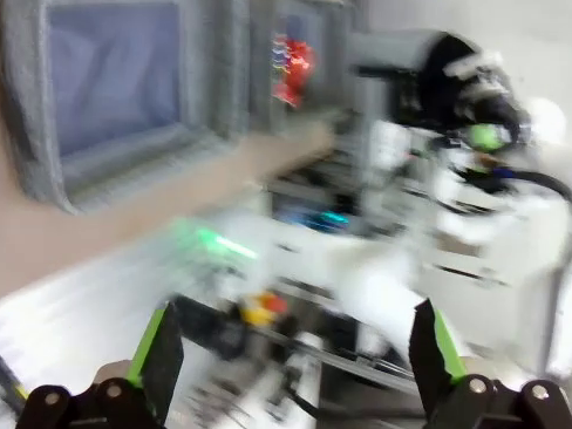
For my depth test, please say which of point column 449, row 22 and the basket wall @ column 24, row 92 is the farther object.
Answer:
Looks like point column 449, row 22.
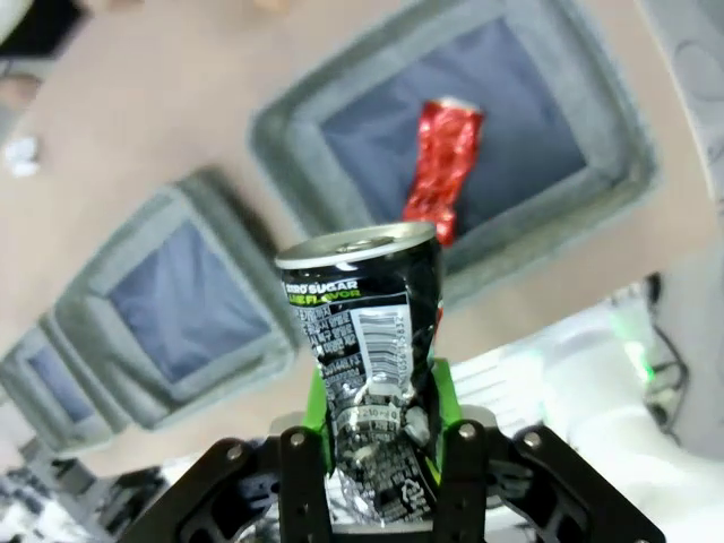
For my depth test, please say which of point column 112, row 493 and the dark printed can @ column 368, row 328 is the farther object.
Answer:
Looks like point column 112, row 493.
